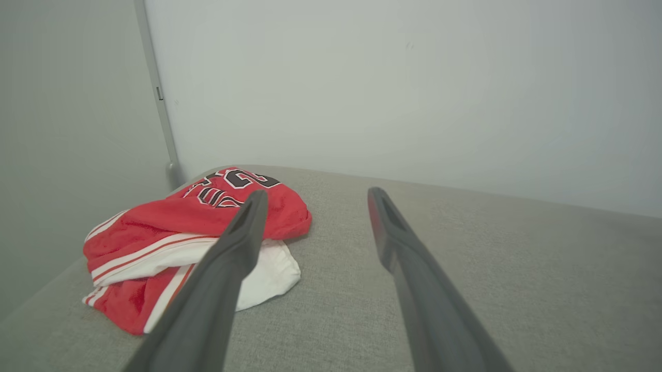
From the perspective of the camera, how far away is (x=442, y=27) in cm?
52.3

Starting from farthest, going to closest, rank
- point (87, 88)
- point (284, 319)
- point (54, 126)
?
point (87, 88) > point (54, 126) > point (284, 319)

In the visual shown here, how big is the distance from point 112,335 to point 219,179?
0.640ft

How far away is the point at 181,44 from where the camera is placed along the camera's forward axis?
25.07 inches

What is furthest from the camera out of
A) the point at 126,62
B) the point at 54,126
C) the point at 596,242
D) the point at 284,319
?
the point at 126,62

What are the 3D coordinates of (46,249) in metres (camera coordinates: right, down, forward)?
(-0.553, 0.139, 0.470)

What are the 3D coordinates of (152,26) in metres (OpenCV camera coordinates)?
(-0.447, -0.392, 0.628)

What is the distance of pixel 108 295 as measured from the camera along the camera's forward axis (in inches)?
9.27

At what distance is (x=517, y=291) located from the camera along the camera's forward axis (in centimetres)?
25.5

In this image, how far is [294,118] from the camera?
666 millimetres

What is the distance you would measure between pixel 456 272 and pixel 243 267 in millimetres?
266

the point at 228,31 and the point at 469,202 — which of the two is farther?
the point at 228,31

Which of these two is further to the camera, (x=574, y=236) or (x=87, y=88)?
(x=87, y=88)

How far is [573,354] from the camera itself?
20.1 centimetres

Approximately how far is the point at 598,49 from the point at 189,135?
3.344ft

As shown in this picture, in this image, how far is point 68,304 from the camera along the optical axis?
0.23 m

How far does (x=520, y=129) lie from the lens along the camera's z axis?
577mm

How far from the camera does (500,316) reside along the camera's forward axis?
9.08 inches

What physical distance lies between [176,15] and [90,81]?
0.832 ft

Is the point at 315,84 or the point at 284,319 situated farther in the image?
the point at 315,84

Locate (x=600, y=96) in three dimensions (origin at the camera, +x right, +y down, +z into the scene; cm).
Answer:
(59.6, -18.0, 51.8)

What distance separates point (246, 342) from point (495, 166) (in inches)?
25.94

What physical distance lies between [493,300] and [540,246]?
0.454 feet
